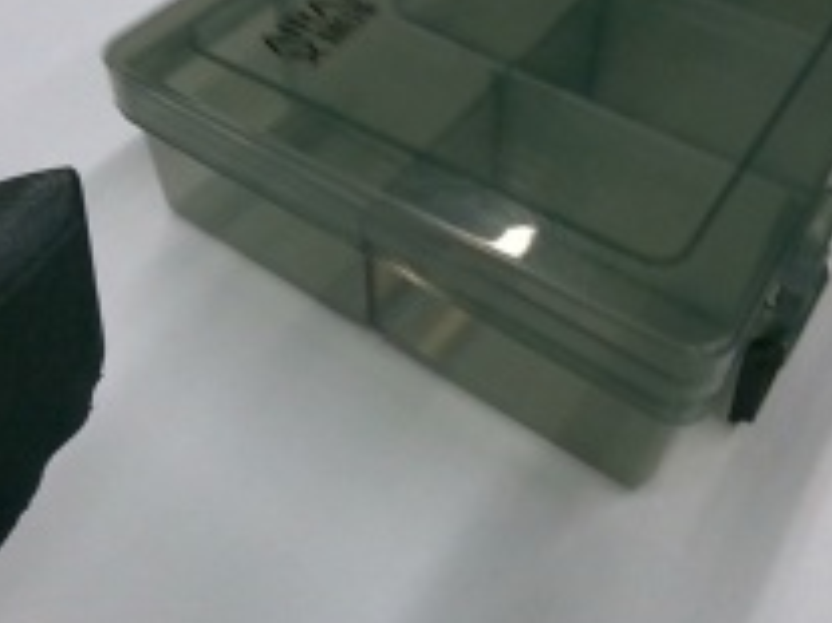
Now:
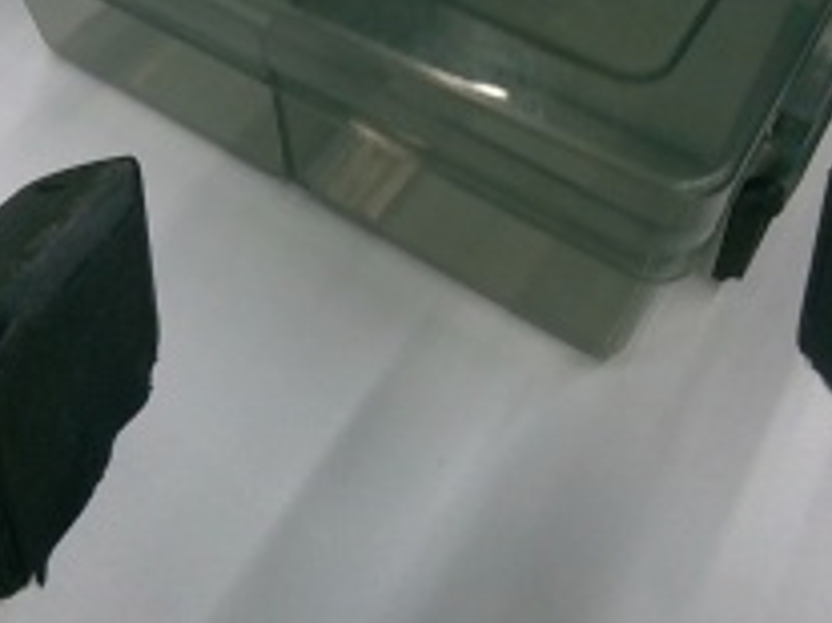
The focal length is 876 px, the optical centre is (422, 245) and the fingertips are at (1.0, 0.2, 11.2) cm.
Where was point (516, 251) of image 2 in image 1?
[559, 393]
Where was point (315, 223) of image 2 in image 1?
[388, 362]
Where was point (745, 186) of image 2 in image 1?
[751, 346]
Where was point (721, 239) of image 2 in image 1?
[733, 389]
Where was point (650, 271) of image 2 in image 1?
[673, 414]
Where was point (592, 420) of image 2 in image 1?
[623, 539]
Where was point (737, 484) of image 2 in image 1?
[753, 601]
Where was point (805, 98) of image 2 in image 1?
[797, 278]
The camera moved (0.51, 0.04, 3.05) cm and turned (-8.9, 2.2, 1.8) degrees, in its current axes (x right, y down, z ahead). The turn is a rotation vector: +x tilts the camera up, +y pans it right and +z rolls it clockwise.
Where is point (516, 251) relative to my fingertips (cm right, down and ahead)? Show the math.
Same point in image 1: (559, 393)
Lens distortion: small
With the camera's turn undone = (559, 393) rotated by (8.9, -2.2, -1.8) degrees = (525, 251)
Disparity in x = 525 - 516 = 9 px, too small to triangulate
Depth by eye: about 13.1 cm
Right of the camera = (x - centre x) * depth / focal length = (516 - 422) * 13.1 / 876 = 1.4 cm
Down from the camera = (y - centre y) * depth / focal length = (251 - 245) * 13.1 / 876 = 0.1 cm
From the fingertips = (right, down, depth) - fingertips = (1.4, 0.1, 13.1) - (1.0, 0.2, 11.2) = (0.4, -0.1, 1.9) cm
Would closing now pinch that exact spot? no
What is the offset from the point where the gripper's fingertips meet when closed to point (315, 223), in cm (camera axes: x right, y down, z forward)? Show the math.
Same point in image 1: (388, 362)
Lens distortion: small
With the camera's turn undone = (388, 362) rotated by (8.9, -2.2, -1.8) degrees = (356, 227)
Disparity in x = 356 - 315 = 41 px
Pixels from centre = 356 - 422 = -66 px
Depth = (focal length * move right - pixels from centre * move ahead) / disparity = (876 * 0.51 - (-66) * 3.05) / 41 = (446.76 - (-201.3)) / 41 = 648.06 / 41 = 15.8 cm
Right of the camera = (x - centre x) * depth / focal length = (315 - 422) * 15.8 / 876 = -1.9 cm
Down from the camera = (y - centre y) * depth / focal length = (223 - 245) * 15.8 / 876 = -0.4 cm
From the fingertips = (right, down, depth) - fingertips = (-1.9, -0.4, 15.8) - (1.0, 0.2, 11.2) = (-2.9, -0.6, 4.6) cm
Would closing now pinch that exact spot? no
